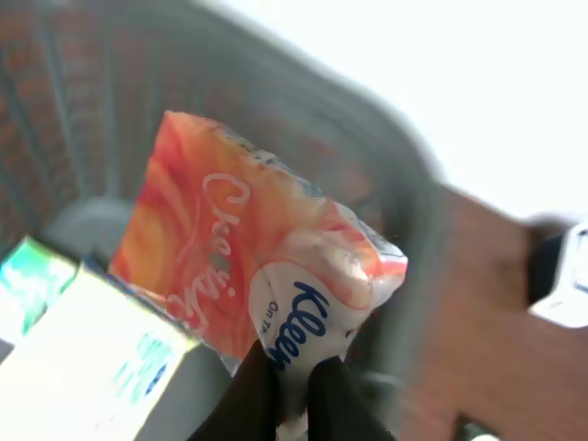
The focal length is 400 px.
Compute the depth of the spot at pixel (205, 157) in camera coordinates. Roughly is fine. about 10 centimeters
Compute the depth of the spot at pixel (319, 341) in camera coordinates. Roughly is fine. about 8 centimeters
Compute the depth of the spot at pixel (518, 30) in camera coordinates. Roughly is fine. about 44 centimeters
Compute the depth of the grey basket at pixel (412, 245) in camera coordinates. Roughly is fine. about 24 centimeters
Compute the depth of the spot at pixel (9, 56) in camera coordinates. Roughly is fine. about 24 centimeters
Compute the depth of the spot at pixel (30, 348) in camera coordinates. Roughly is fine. about 32 centimeters
